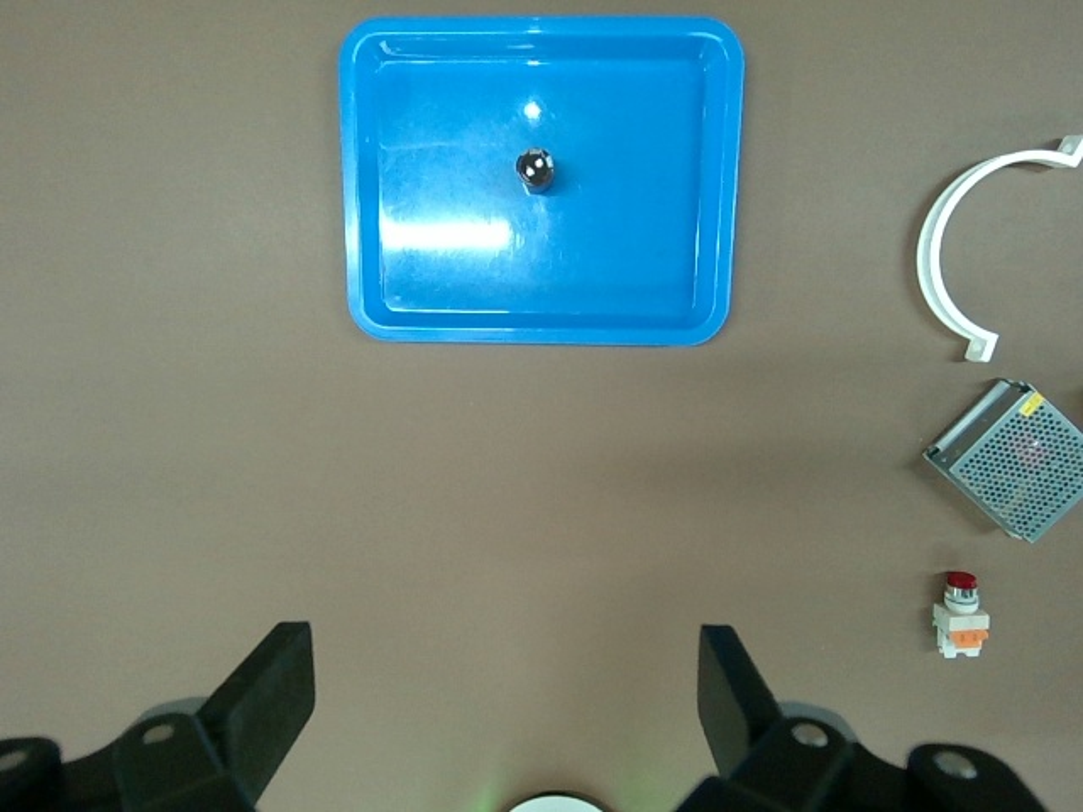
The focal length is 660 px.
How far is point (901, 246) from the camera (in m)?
0.580
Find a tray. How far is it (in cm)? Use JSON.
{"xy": [544, 327], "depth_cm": 58.2}
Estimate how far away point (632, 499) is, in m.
0.630
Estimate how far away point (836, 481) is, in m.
0.621
